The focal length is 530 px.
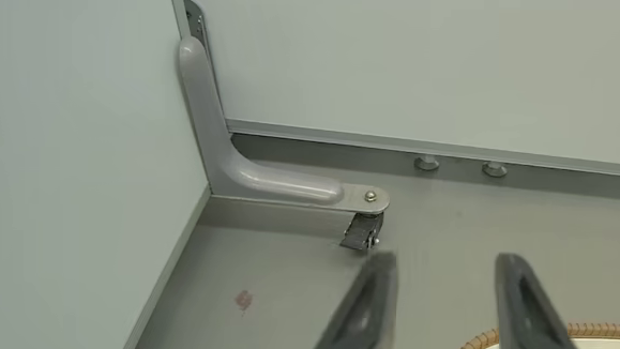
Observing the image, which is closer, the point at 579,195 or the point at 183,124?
the point at 183,124

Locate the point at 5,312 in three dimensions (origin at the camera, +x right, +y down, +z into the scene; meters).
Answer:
(-0.177, 0.083, 0.344)

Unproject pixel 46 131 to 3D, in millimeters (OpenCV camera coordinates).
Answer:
(-160, -25, 372)

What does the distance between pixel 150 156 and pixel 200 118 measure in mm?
88

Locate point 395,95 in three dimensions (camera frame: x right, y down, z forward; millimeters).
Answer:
(110, -100, 672)

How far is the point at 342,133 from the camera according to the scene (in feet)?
2.38

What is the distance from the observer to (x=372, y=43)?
63.7 cm

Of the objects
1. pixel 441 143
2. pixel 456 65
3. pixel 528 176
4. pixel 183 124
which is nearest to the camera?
pixel 183 124

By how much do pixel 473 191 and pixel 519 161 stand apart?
0.08 meters

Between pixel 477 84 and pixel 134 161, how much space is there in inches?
15.57

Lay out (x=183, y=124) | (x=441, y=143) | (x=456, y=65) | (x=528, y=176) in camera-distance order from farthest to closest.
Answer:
1. (x=528, y=176)
2. (x=441, y=143)
3. (x=456, y=65)
4. (x=183, y=124)

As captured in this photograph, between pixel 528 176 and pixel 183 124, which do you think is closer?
pixel 183 124

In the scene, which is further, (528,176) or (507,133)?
(528,176)

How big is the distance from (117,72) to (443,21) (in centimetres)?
34.6

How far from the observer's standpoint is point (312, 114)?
71.5 centimetres

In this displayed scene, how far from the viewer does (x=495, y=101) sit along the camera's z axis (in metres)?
0.65

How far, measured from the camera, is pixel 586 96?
0.62m

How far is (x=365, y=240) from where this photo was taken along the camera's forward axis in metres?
0.62

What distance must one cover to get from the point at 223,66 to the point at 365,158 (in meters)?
0.24

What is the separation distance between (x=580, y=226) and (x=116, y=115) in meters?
0.58

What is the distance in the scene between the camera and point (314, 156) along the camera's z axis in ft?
2.66

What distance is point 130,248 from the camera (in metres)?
0.48

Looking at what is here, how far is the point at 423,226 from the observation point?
69.3cm
